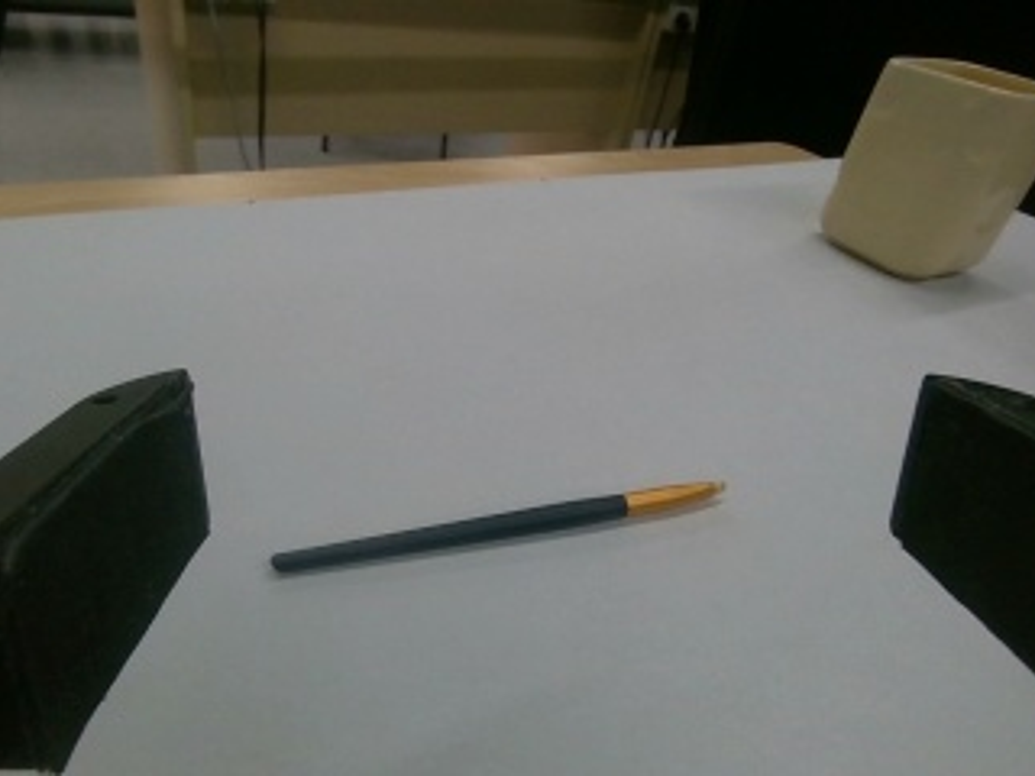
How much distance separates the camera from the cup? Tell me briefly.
384 millimeters or so.
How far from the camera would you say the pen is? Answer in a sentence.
The pen sits about 213 millimeters away.
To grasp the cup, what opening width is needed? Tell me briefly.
Looks like 102 millimeters.
